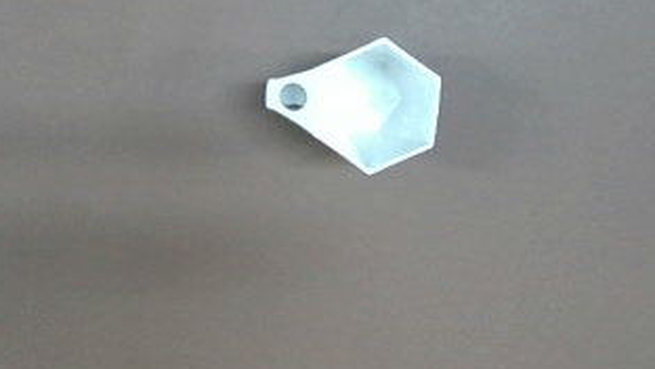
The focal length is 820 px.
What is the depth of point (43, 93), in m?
0.610
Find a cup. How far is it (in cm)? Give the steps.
Location: (368, 103)
Edges: (318, 67), (433, 144)
Size in the image = sqrt((433 - 318)**2 + (144 - 67)**2) = 138 px
Real size ~ 9.7 cm
Depth = focal length * real size / size in the image = 820 * 9.7 / 138 = 57.6 cm
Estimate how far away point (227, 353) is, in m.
0.629
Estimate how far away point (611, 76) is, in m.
0.607
